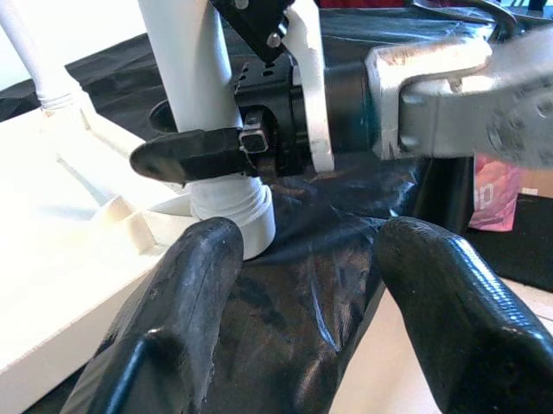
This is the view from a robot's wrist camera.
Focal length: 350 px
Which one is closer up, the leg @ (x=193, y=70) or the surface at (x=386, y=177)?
The leg @ (x=193, y=70).

